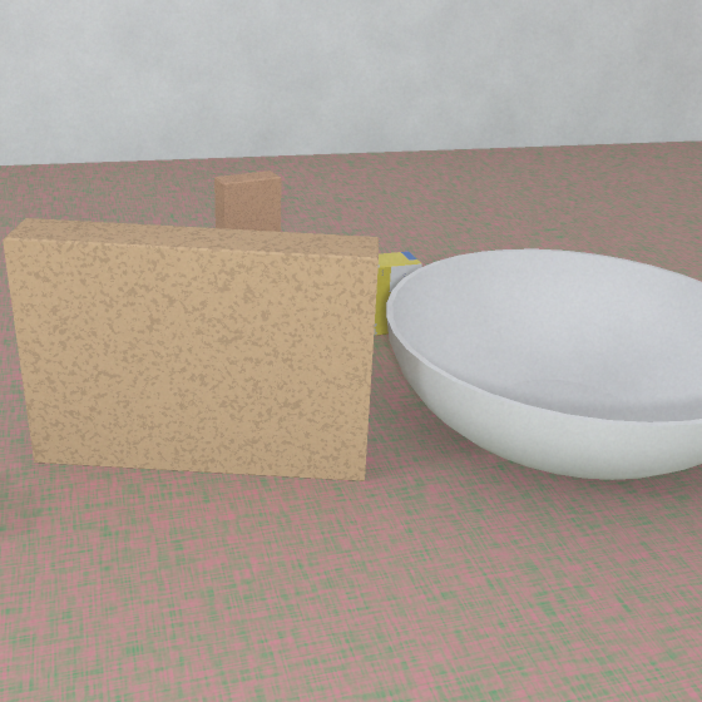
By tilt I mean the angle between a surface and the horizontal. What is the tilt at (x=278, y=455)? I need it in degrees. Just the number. 90
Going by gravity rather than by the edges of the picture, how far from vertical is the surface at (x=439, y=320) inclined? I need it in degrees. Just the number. 37
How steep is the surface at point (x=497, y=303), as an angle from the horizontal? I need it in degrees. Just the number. 53
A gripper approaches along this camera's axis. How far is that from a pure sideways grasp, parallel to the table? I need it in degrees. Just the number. 27
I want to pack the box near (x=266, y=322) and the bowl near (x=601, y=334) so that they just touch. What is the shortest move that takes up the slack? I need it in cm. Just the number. 1.3
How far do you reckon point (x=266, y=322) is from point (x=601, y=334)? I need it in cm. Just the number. 23.4
